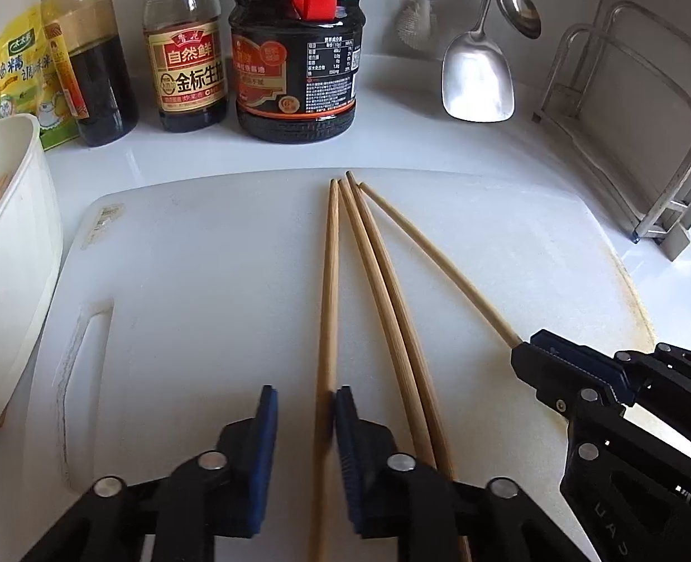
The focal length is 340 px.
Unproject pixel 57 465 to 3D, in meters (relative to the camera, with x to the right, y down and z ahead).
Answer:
(-0.123, 0.078, 0.092)

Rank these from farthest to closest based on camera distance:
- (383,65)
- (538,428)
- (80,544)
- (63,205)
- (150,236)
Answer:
(383,65)
(63,205)
(150,236)
(538,428)
(80,544)

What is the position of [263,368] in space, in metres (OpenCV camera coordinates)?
(-0.033, 0.035, 0.132)

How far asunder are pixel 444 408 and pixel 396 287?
59mm

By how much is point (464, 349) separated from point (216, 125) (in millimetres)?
263

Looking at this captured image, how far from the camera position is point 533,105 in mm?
368

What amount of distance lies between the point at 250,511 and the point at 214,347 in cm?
8.5

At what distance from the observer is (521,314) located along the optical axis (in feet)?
0.54

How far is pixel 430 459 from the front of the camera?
0.371 feet

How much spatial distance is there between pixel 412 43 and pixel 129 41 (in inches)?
11.44

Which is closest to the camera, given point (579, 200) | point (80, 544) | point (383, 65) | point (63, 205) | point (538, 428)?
point (80, 544)

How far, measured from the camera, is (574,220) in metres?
0.23

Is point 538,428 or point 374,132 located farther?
point 374,132

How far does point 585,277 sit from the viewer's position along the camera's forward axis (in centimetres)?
19.1

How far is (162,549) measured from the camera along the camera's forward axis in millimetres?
41

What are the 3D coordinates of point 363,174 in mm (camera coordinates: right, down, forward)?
(12, -68, 211)

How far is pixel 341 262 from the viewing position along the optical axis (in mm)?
166

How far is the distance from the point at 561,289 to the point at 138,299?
23.6cm

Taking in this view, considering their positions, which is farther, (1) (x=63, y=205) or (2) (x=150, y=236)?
(1) (x=63, y=205)

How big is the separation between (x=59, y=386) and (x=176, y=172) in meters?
0.17

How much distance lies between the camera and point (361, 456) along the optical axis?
8.0 cm

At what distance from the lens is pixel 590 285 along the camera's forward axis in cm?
18.8

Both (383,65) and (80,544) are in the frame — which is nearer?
(80,544)
